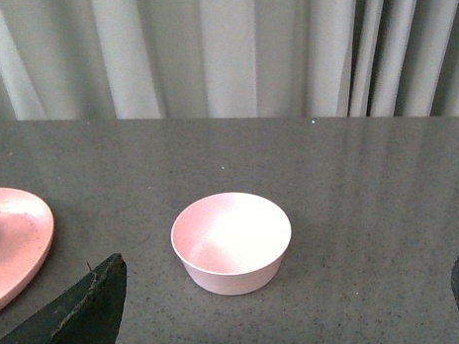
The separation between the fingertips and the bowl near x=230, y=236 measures 36 centimetres.
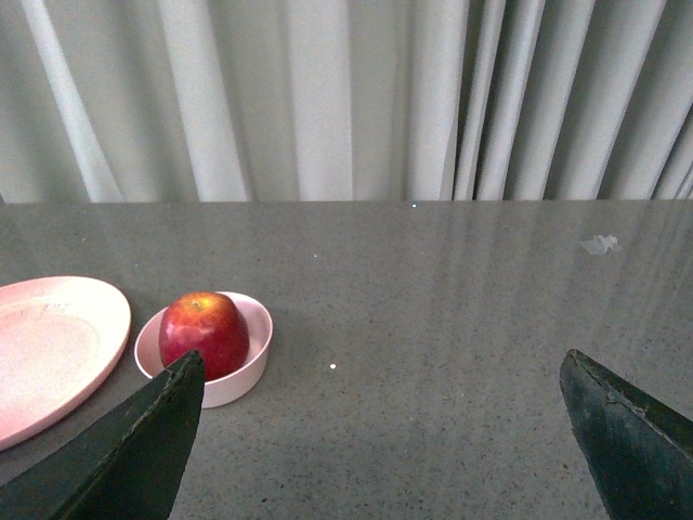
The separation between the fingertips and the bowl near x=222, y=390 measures 30 centimetres.
